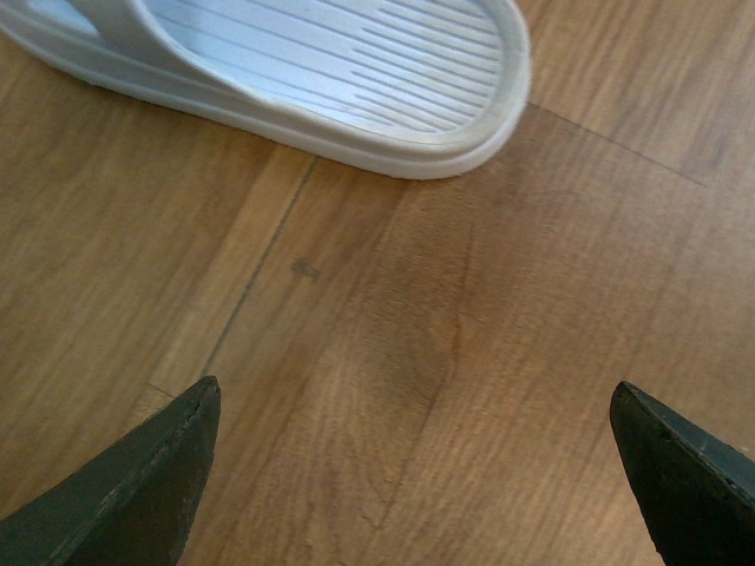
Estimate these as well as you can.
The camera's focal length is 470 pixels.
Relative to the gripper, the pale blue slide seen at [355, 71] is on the left.
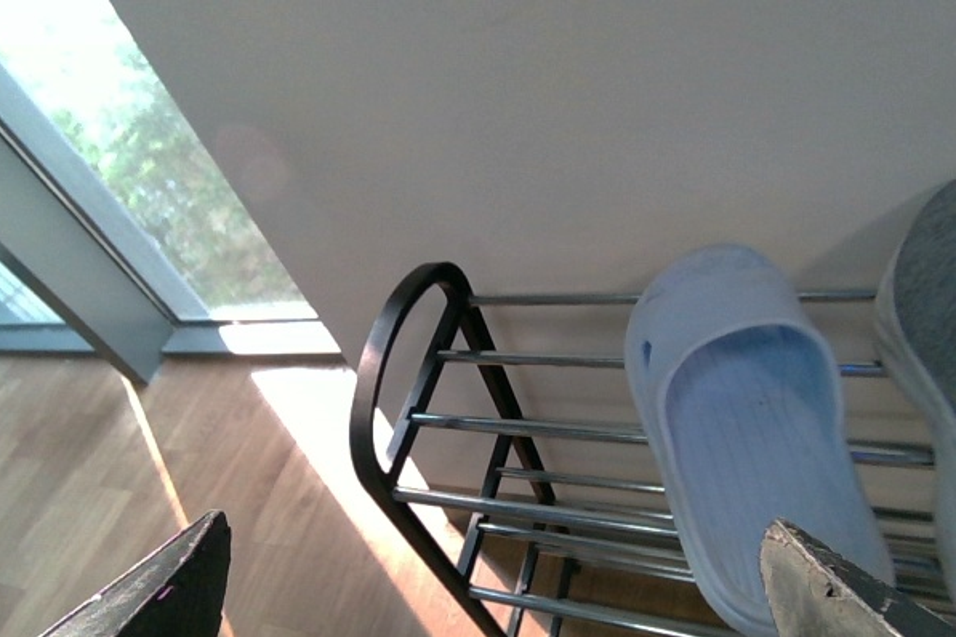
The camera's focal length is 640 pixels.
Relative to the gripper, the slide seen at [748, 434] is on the right.
